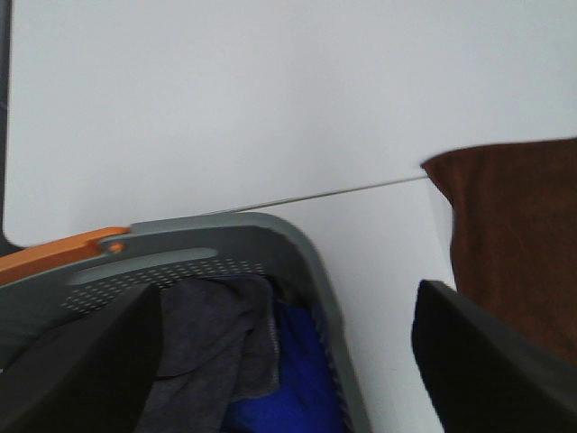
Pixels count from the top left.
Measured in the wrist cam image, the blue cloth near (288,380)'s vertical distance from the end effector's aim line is 20.9 centimeters down.
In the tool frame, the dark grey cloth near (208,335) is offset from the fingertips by 6.4 centimeters left, 17.3 centimeters down and 21.4 centimeters forward.
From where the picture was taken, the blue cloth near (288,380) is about 38.1 centimeters away.
